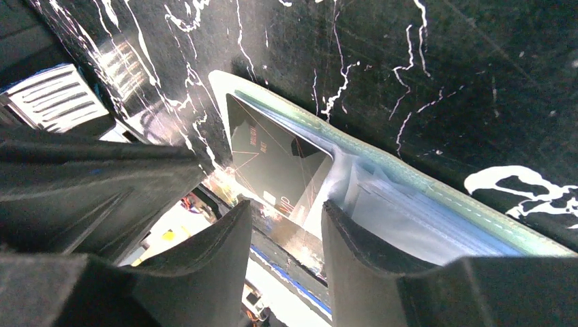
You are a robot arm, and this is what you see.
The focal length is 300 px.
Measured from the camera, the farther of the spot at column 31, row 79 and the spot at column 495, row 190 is the spot at column 31, row 79.
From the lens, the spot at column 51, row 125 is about 31.8 centimetres away.
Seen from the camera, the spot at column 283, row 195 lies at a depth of 17.5 centimetres.
